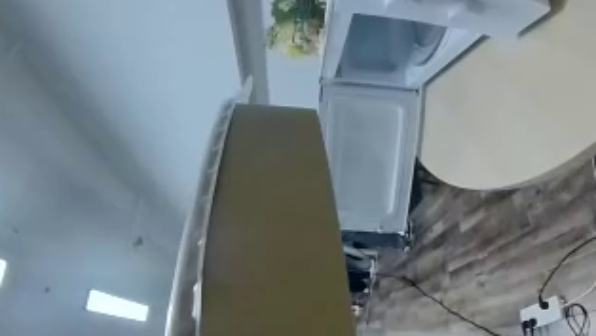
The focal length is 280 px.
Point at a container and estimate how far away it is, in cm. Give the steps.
Pixel: (257, 278)
Endpoints: (174, 282), (346, 273)
Span in pixels = √((346 − 174)² + (282 − 273)²) = 172 px
True span ≈ 5.5 cm
Depth = focal length × true span ÷ span in pixels = 280 × 5.5 ÷ 172 = 9.0 cm
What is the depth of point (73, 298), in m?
2.550
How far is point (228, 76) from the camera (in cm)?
179.4
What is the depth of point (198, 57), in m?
1.666
